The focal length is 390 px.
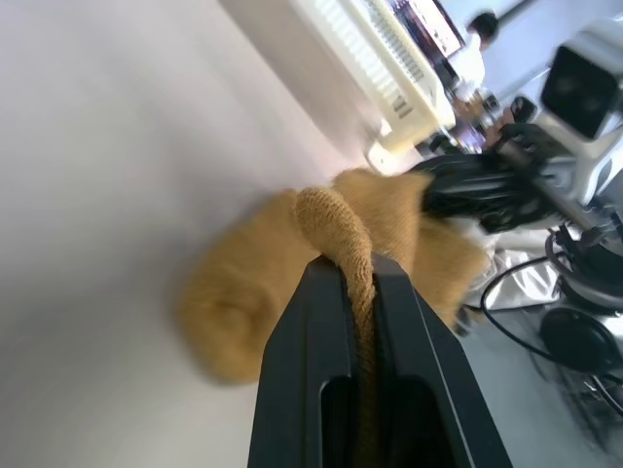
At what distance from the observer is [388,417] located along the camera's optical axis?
6.1cm

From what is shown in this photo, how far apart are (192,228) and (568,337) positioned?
1.114 feet

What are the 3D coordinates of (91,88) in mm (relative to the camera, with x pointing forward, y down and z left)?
(183, -71, 107)

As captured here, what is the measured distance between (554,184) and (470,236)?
0.164ft

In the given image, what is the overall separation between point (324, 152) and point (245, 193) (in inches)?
5.42

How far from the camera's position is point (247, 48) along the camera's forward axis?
1.101ft

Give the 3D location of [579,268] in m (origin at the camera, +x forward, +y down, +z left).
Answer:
(0.301, 0.026, -0.213)

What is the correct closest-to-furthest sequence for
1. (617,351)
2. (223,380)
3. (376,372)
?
(376,372) → (223,380) → (617,351)

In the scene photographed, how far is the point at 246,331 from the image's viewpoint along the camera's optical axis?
176 mm

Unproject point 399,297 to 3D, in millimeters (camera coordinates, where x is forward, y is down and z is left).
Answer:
(71, 11, -16)

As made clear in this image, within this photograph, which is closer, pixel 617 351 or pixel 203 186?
pixel 203 186

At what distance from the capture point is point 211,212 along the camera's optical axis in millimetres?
202

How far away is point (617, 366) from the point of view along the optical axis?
0.32 metres

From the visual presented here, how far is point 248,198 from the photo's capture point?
23.2 cm

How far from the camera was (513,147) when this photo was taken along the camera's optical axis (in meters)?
0.20

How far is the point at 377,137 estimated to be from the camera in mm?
482

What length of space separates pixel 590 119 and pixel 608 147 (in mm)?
23

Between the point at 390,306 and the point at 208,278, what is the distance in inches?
4.84

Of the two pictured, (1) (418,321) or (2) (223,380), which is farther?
(2) (223,380)

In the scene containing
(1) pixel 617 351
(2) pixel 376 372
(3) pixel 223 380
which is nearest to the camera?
(2) pixel 376 372

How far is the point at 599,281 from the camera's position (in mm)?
296

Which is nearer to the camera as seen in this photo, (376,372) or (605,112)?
(376,372)

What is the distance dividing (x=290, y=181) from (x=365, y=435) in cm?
22.8
